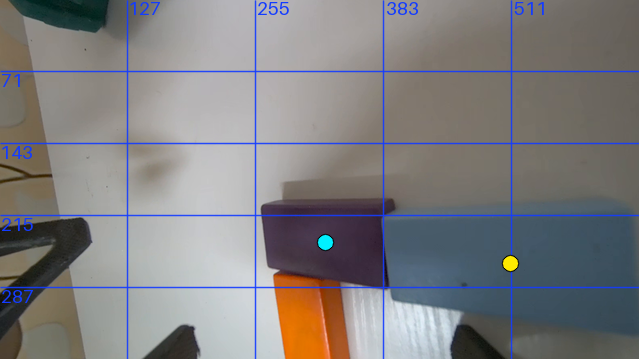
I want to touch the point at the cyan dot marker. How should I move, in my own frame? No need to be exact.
Approximately 0.00 m right, 0.02 m up and 0.03 m forward.

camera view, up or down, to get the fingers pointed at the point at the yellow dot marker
Looks like up.

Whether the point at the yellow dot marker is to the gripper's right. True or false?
True

